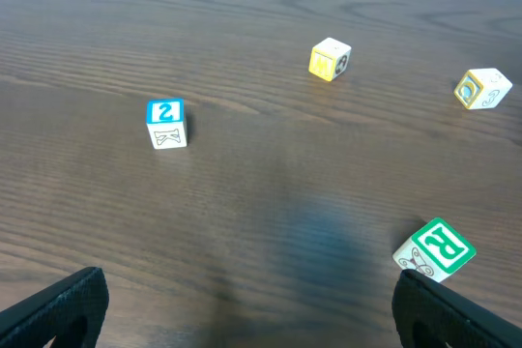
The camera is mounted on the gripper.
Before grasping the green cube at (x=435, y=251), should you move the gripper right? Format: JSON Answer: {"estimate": true}
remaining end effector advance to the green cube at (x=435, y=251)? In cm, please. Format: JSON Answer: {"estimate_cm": 8.0}
